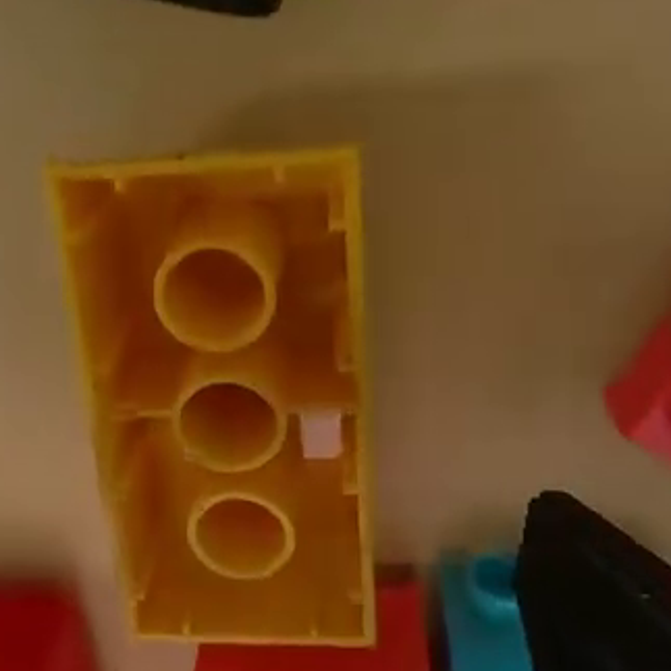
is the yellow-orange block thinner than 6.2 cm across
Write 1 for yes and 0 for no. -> 1
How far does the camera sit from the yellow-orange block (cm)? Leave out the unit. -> 10.1
